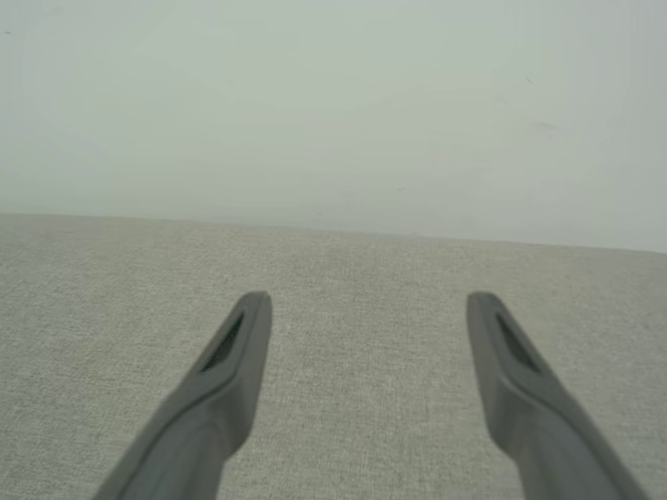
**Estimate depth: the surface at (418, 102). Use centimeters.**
~58.1 cm.

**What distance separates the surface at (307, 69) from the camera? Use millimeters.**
~584 mm.

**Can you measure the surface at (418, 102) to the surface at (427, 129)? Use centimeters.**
~3.4 cm.

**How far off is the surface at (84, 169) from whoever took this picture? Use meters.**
~0.692 m.

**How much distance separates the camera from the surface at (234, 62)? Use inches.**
~23.3 in.

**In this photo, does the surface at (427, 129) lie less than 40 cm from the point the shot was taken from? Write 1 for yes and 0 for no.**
0

